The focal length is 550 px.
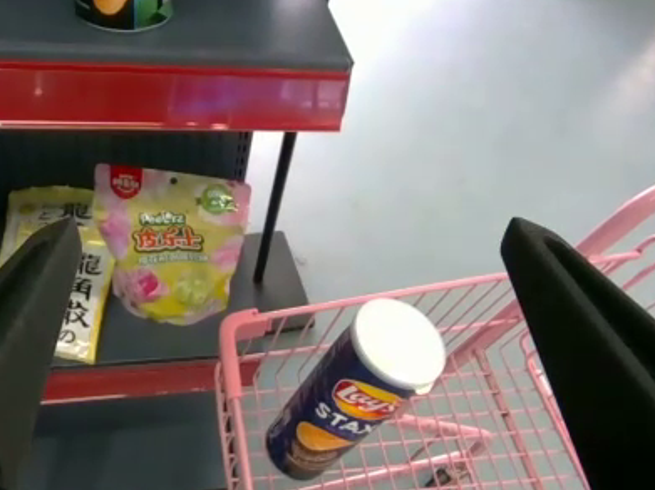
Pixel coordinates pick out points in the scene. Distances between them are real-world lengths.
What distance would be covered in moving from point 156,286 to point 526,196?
159.1 centimetres

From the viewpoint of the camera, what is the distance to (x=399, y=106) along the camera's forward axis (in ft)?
6.93

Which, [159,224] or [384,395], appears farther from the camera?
[159,224]

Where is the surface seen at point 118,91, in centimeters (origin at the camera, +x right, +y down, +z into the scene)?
(-12.8, -9.4, 32.5)

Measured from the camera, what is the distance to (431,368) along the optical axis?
1.248ft

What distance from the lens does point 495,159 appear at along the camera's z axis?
2043 mm

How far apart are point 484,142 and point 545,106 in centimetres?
40.3

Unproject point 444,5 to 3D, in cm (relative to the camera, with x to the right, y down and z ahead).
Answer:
(51.2, -108.5, 264.7)

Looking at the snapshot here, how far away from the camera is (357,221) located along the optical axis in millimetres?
1703

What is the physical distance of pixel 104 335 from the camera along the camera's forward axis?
0.63m

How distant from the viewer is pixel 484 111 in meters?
2.21

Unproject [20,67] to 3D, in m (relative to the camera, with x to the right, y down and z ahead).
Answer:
(-0.178, -0.104, 0.301)

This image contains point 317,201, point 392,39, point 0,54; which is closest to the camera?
point 0,54

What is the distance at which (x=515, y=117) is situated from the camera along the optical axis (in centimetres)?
223.1

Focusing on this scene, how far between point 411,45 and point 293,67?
2167 mm

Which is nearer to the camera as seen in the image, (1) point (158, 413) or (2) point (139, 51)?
(2) point (139, 51)

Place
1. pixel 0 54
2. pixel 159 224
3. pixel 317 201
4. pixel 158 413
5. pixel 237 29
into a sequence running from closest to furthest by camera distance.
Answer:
1. pixel 0 54
2. pixel 237 29
3. pixel 159 224
4. pixel 158 413
5. pixel 317 201

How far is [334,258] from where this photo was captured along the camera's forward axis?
1595 mm

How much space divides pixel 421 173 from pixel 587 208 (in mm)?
566

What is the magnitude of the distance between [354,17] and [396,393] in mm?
2289

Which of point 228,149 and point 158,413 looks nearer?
point 228,149

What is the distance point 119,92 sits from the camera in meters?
0.33

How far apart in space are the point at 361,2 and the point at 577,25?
3.538 ft
